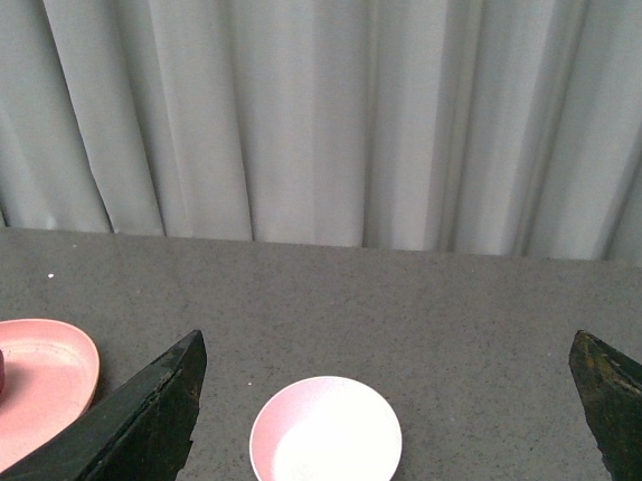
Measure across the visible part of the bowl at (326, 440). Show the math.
True span ~ 12.5 cm
Opposite edges: (249, 440), (403, 440)
Apparent span = 403 - 249 = 154 px
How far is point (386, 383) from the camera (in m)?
0.467
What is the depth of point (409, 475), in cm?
38.1
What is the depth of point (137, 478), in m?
0.074
